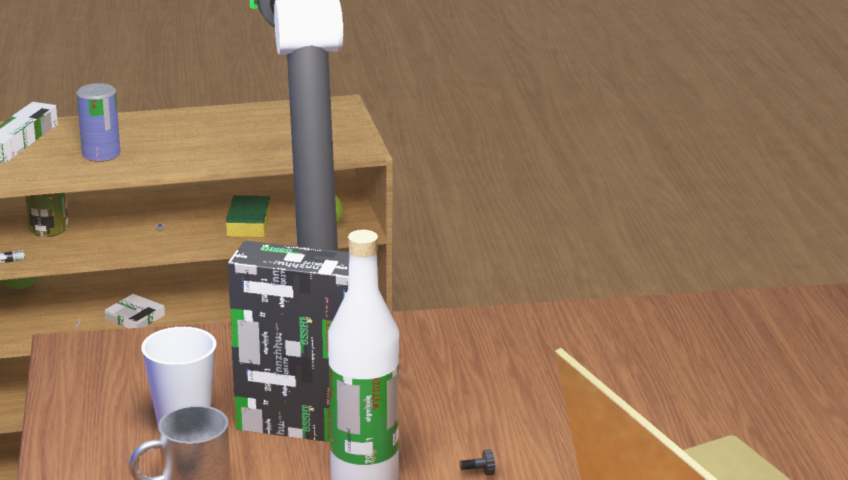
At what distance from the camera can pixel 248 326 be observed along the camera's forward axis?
6.392 ft

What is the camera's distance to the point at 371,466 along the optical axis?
1886 millimetres

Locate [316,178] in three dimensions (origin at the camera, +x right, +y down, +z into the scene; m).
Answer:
(-0.125, -0.072, 2.003)

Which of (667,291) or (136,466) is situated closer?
(136,466)

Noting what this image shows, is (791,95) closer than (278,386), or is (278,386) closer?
(278,386)

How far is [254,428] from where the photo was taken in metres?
2.009

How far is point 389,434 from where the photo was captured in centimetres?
188.1

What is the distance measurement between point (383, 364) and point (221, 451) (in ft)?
0.673

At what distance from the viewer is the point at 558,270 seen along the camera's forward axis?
4.276m

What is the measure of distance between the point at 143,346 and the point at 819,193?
3.076m

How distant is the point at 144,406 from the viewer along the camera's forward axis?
2.060 metres

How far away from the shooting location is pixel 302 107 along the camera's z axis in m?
1.988

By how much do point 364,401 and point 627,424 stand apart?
0.297 m

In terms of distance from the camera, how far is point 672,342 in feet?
7.246

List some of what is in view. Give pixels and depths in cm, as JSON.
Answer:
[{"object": "bottle", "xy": [363, 374], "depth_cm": 183.2}, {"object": "box", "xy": [284, 336], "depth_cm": 194.3}]

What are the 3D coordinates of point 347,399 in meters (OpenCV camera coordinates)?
(-0.082, 0.172, 1.850)

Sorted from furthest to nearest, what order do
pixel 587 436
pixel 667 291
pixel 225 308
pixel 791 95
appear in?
1. pixel 791 95
2. pixel 667 291
3. pixel 225 308
4. pixel 587 436

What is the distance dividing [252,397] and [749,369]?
0.626m
